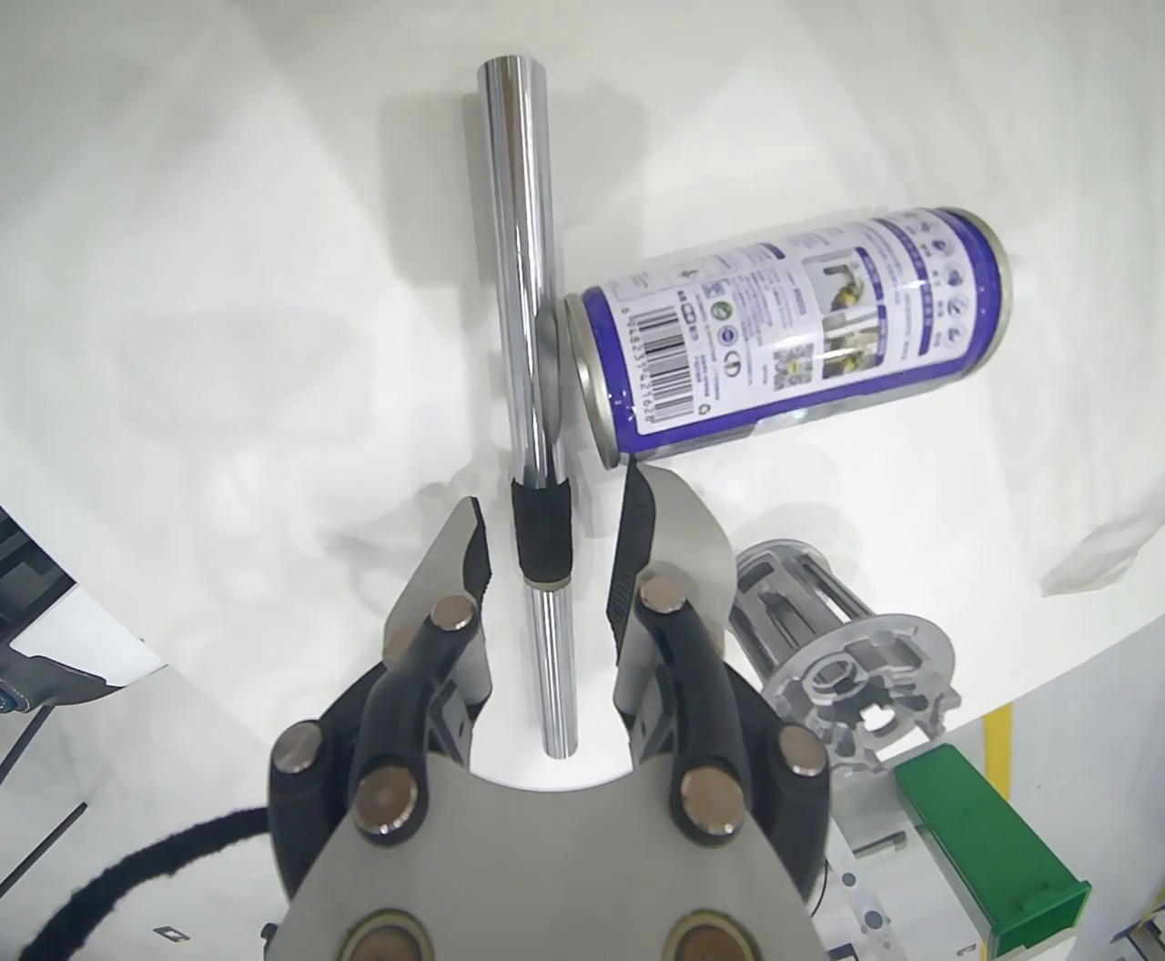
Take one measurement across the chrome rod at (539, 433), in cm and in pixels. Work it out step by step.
Actual span: about 22.5 cm
Edge pixels: (510, 56), (564, 758)
Span in pixels = sqrt((564 - 510)^2 + (758 - 56)^2) = 704 px
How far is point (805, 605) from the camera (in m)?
0.139
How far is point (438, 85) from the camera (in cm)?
10.5
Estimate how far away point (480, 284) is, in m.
0.125
